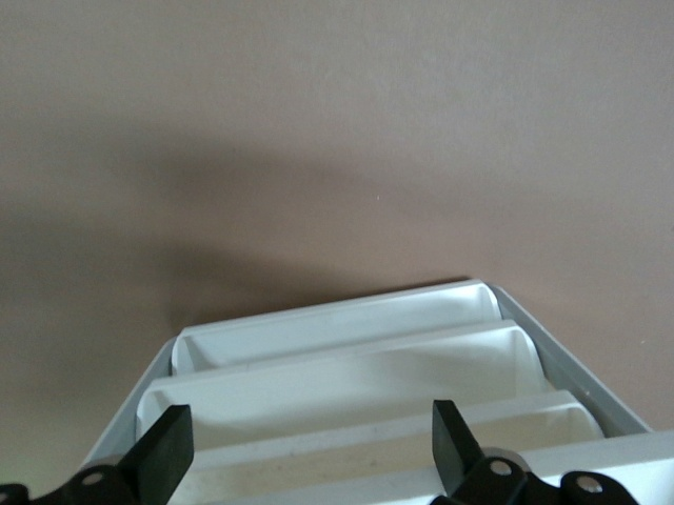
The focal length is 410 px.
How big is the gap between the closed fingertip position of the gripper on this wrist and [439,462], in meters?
0.052

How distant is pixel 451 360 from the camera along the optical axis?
26.4cm

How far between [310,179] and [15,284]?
248 millimetres

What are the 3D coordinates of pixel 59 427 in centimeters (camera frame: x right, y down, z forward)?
(-25.5, 15.5, 36.8)

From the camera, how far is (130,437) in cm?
24.4

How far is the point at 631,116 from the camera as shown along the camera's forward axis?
0.985 ft

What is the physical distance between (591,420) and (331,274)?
7.81 inches

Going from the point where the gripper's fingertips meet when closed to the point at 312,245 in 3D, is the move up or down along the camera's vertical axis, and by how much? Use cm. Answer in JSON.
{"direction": "up", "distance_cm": 7.1}

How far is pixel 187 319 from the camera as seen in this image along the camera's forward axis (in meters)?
0.338

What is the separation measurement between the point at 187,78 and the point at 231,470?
24.5 centimetres

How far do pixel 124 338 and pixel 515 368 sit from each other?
30.5cm

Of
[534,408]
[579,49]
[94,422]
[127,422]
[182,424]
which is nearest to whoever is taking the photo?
[182,424]

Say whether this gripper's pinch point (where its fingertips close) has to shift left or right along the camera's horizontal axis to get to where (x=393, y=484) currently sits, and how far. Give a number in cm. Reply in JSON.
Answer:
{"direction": "right", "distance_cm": 3.2}

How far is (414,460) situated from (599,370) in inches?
10.62

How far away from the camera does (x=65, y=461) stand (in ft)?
1.251

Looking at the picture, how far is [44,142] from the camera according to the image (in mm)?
285

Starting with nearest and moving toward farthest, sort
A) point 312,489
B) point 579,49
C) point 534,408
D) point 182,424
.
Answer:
point 182,424, point 312,489, point 534,408, point 579,49

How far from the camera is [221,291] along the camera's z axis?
33.1 centimetres

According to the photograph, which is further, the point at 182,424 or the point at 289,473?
the point at 289,473

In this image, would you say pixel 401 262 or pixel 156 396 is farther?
pixel 401 262

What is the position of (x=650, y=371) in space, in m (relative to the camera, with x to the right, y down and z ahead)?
(0.292, 0.108, 0.380)

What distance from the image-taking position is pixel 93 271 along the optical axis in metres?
0.319

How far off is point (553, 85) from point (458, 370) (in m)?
0.213

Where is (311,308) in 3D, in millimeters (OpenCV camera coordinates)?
(-23, 42, 328)

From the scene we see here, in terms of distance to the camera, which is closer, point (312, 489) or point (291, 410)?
point (312, 489)

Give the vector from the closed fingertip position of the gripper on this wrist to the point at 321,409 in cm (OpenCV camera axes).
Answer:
(-0.2, 4.0, 10.8)

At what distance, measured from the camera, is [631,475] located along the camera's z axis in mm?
156
